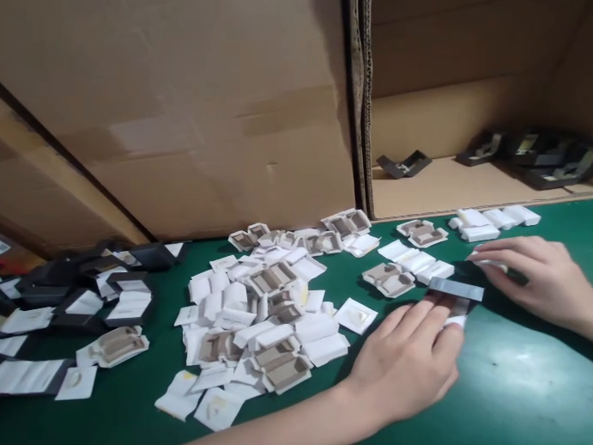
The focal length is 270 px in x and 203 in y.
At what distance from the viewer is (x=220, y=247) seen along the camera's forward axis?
0.460 metres

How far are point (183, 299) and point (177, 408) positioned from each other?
16.5cm

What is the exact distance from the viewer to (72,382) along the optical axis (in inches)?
11.69

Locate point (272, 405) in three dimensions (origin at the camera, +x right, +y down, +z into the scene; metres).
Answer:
(-0.024, 0.240, 0.245)

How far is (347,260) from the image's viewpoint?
1.259 feet

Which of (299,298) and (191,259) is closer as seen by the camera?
(299,298)

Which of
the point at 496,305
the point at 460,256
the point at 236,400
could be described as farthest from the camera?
the point at 460,256

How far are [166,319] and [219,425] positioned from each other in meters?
0.179

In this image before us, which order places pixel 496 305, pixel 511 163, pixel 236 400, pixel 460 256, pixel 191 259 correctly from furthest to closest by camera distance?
pixel 511 163 > pixel 191 259 > pixel 460 256 > pixel 496 305 > pixel 236 400

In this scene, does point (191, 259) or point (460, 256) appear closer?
point (460, 256)

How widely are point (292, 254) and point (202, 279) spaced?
0.455 feet

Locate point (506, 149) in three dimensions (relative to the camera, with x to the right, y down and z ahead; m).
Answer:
(0.378, -0.169, 0.498)

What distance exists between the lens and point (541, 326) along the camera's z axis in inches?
10.13

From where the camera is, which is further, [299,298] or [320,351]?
[299,298]

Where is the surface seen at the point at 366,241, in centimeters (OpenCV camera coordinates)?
(10.5, 4.0, 40.5)

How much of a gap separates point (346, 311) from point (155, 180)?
13.80 inches

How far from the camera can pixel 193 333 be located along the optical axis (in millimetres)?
317

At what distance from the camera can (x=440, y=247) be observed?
0.370 meters

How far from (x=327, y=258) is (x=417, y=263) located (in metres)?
0.122

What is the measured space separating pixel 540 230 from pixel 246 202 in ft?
1.422

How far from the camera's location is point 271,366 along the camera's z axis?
0.817ft

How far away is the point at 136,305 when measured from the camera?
357 mm

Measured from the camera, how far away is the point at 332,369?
260 mm
